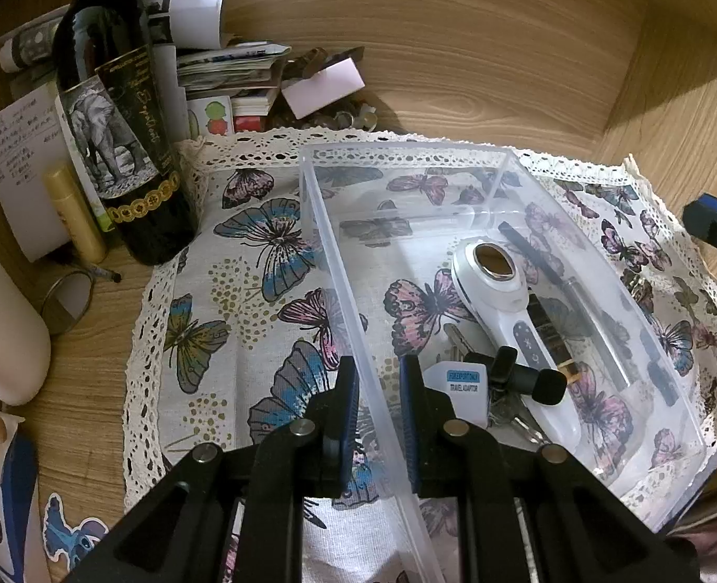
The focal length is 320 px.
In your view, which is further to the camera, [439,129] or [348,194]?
[439,129]

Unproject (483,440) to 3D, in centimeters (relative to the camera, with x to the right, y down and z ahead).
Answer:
(3.0, 3.7, 6.9)

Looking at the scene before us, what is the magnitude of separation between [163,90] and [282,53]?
0.10 m

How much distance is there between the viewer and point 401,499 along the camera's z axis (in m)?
0.08

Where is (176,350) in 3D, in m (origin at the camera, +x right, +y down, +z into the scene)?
(-0.112, 0.036, 0.172)

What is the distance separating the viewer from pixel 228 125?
0.22m

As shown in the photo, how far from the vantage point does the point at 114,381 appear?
0.529ft

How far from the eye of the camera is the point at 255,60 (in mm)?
188

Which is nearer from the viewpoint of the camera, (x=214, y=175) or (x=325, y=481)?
(x=325, y=481)

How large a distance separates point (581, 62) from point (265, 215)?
46.6 centimetres

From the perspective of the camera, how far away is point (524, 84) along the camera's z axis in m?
0.32

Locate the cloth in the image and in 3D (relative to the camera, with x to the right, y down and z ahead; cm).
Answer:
(235, 282), at (-8.3, -0.6, 20.6)

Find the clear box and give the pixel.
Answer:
(486, 282)

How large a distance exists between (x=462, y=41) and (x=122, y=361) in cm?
44.9

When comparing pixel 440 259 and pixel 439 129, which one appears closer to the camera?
pixel 440 259

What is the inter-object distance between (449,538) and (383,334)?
123 mm

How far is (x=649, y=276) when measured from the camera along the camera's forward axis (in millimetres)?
249

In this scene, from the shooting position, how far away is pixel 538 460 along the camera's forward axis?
6.0 cm

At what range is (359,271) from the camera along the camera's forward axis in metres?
0.22
